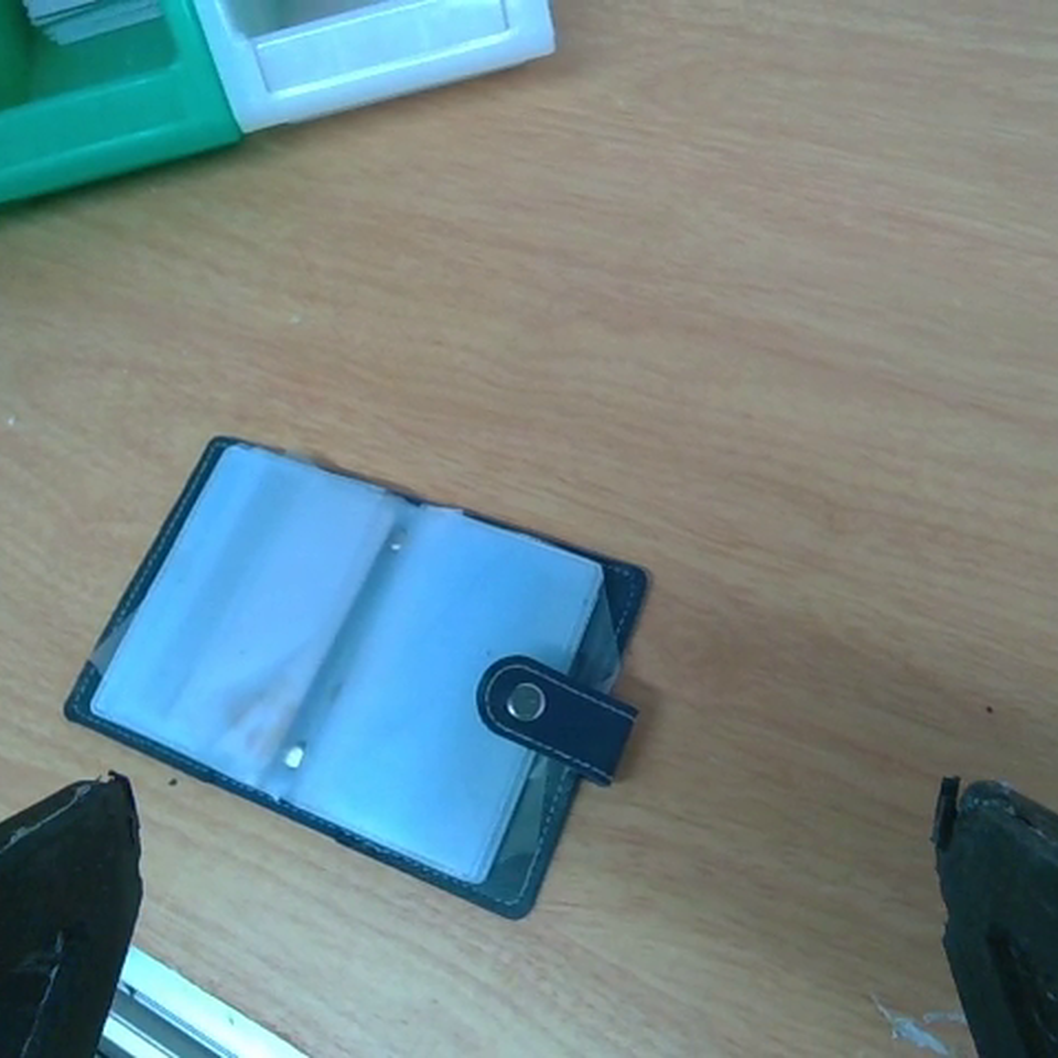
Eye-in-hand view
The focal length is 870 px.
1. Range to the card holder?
25.3 centimetres
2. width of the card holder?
10.0 centimetres
